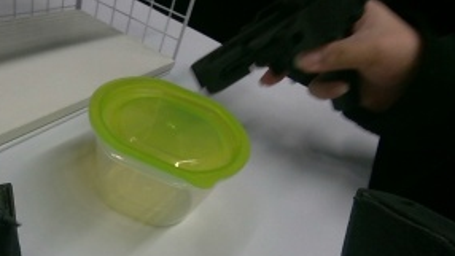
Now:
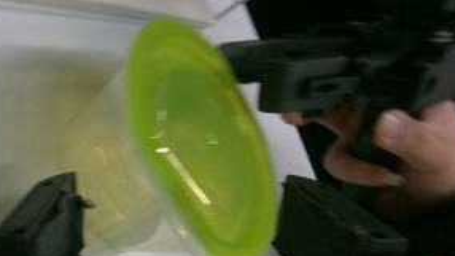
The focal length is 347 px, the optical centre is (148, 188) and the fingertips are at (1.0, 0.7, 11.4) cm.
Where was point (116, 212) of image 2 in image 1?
[153, 207]
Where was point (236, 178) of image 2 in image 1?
[206, 134]
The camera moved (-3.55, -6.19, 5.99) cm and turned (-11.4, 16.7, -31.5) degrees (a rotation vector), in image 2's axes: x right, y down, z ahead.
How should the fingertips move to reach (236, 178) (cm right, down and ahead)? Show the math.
In image 1: (206, 134)
Lens distortion: small
Corrected for the turn = (206, 134) rotated by (11.4, -16.7, 31.5) degrees = (149, 77)
Shift in y = 77 − 178 = -101 px
Pixels from centre = 77 − 188 = -111 px
Depth = (focal length × move down − pixels from centre × move ahead) / shift = (347 × (-6.19) − (-111) × 5.99) / (-101) = (-2147.93 − (-664.89)) / (-101) = -1483.04 / (-101) = 14.7 cm
Right of the camera = (x − centre x) × depth / focal length = (236 − 148) × 14.7 / 347 = 3.7 cm
Down from the camera = (y − centre y) × depth / focal length = (178 − 188) × 14.7 / 347 = -0.4 cm
From the fingertips = (right, down, depth) − fingertips = (3.7, -0.4, 14.7) − (1.0, 0.7, 11.4) = (2.7, -1.1, 3.3) cm
Between the fingers? no
